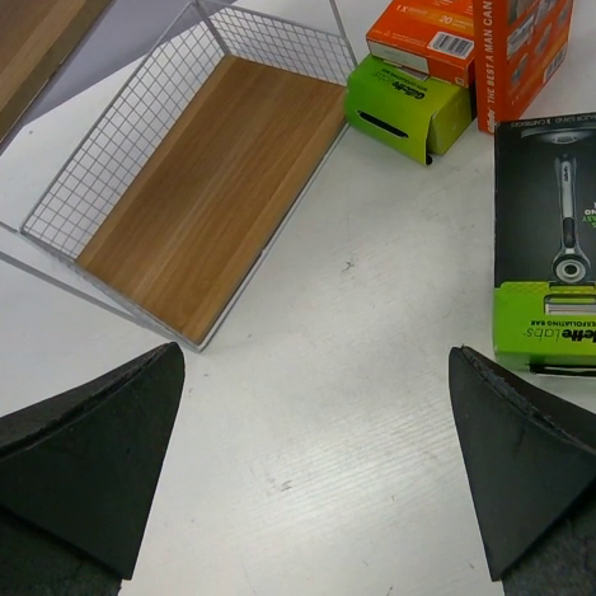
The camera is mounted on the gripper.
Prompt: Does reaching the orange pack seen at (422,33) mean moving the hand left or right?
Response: right

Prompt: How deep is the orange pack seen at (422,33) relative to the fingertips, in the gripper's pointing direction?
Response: about 337 mm

